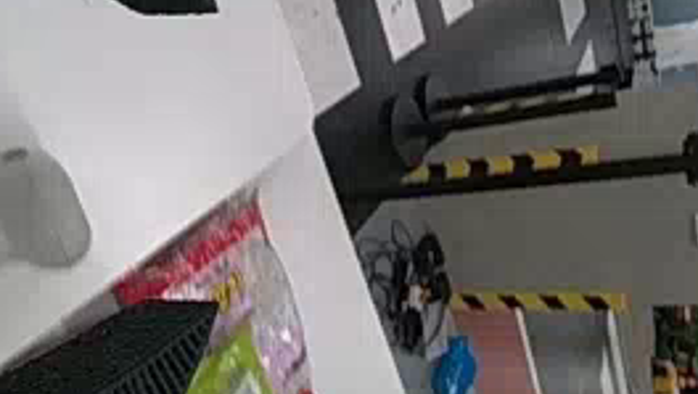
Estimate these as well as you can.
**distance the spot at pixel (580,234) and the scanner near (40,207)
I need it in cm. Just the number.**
225.1

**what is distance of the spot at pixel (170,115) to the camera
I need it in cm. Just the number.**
46.9

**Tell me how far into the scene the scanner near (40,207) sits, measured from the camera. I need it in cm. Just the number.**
30.3

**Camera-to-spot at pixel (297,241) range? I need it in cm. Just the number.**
65.7

